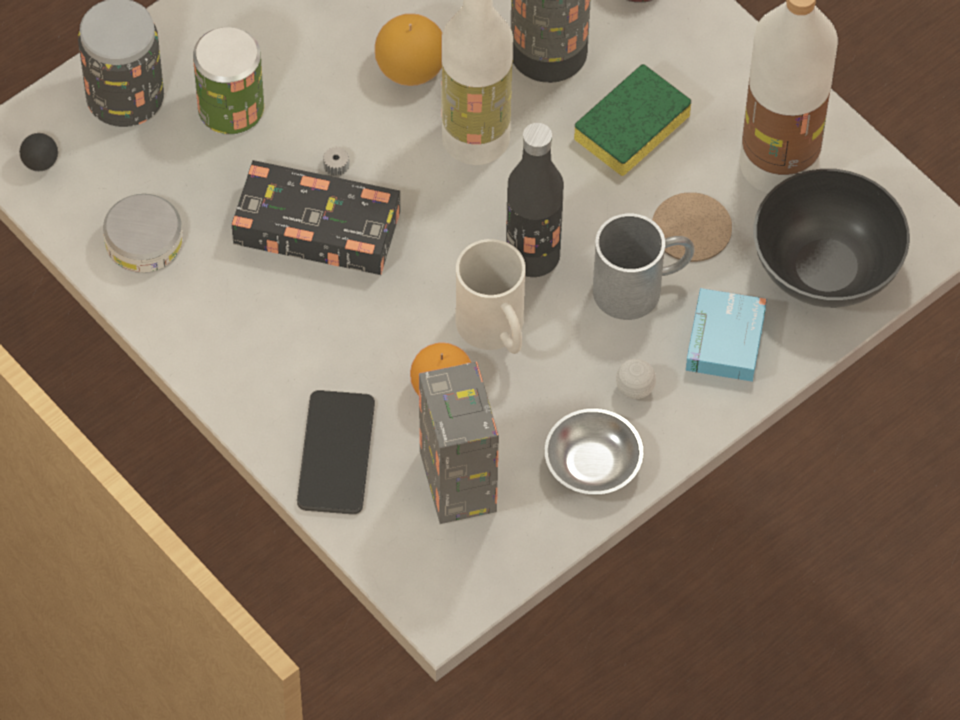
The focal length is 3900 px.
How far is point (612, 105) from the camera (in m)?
4.311
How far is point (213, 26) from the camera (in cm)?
439.8
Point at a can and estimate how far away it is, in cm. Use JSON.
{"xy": [143, 233], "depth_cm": 421.4}
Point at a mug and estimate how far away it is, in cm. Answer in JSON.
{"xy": [633, 265], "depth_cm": 423.5}
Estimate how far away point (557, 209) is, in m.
4.136
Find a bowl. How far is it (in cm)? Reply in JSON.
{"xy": [831, 237], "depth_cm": 425.5}
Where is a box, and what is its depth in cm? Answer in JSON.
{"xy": [458, 442], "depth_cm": 393.7}
